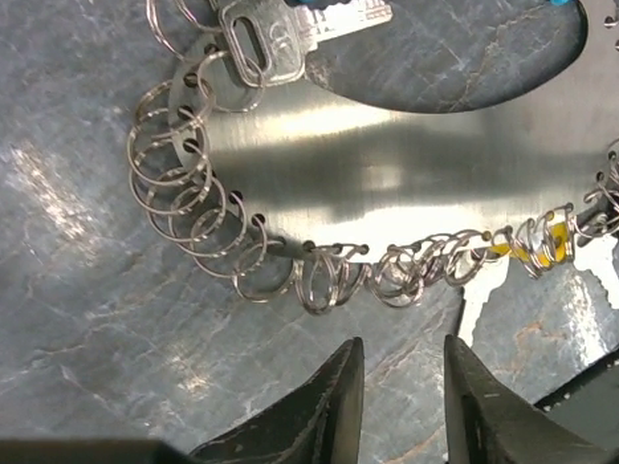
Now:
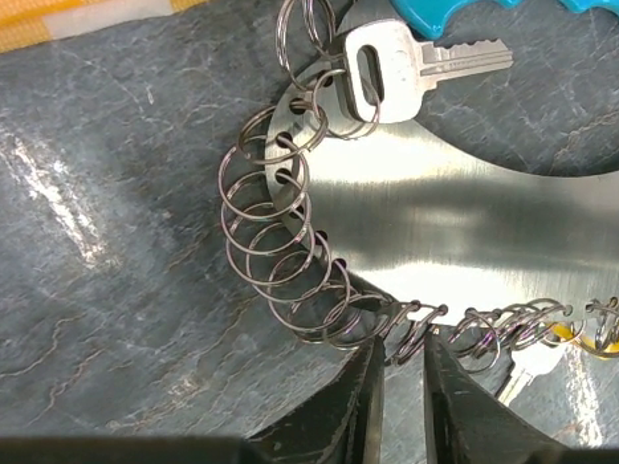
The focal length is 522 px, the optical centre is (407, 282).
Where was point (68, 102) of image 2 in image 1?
[12, 4]
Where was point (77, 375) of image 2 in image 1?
[51, 268]
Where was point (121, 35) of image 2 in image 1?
out of view
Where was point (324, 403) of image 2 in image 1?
on the gripper
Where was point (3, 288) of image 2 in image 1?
out of view
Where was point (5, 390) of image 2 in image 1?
out of view
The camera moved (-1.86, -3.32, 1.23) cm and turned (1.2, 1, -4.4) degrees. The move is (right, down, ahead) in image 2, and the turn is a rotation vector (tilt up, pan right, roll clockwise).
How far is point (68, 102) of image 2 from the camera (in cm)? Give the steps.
Match in image 1: (12, 4)
Lens distortion: small
Corrected for the turn = (12, 4) rotated by (-1.2, -1, 4.4) degrees = (24, -15)
Shift in y = -15 - 102 = -117 px
Pixels from centre = -15 - 282 = -297 px
Depth = (focal length * move down - pixels from centre * move ahead) / shift = (522 * (-3.32) - (-297) * 1.23) / (-117) = (-1733.04 - (-365.31)) / (-117) = -1367.73 / (-117) = 11.7 cm
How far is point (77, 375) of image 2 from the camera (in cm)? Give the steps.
Match in image 1: (51, 268)
Lens distortion: small
Corrected for the turn = (51, 268) rotated by (-1.2, -1, 4.4) degrees = (40, 251)
Shift in y = 251 - 375 = -124 px
Pixels from centre = 251 - 282 = -31 px
Depth = (focal length * move down - pixels from centre * move ahead) / shift = (522 * (-3.32) - (-31) * 1.23) / (-124) = (-1733.04 - (-38.13)) / (-124) = -1694.91 / (-124) = 13.7 cm
